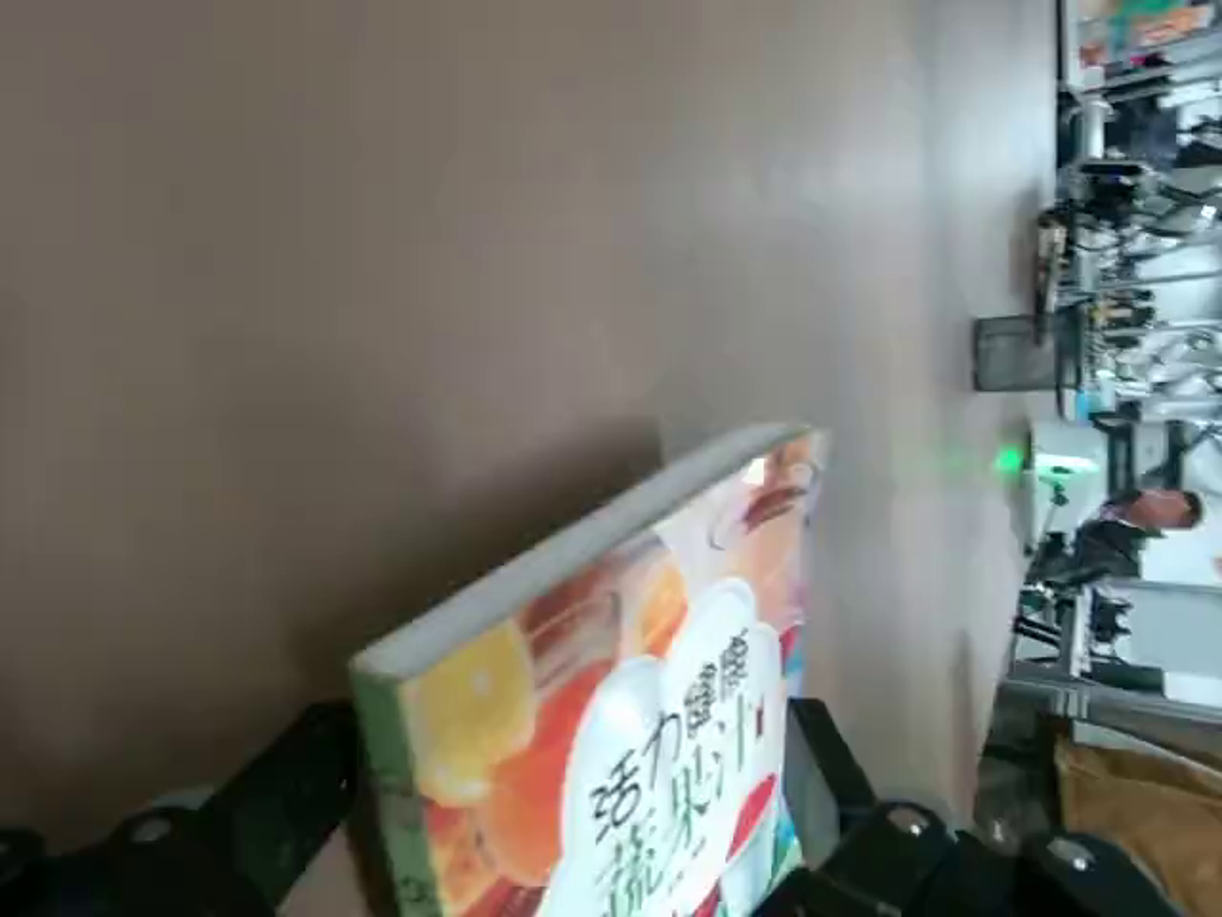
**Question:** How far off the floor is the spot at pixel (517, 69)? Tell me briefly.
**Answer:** The spot at pixel (517, 69) is 0.0 centimeters above the floor.

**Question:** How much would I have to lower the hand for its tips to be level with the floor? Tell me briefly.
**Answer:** The tool tip's height over the floor is 3.1 centimeters.

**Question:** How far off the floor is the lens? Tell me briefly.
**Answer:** The lens's height over the floor is 12.5 centimeters.

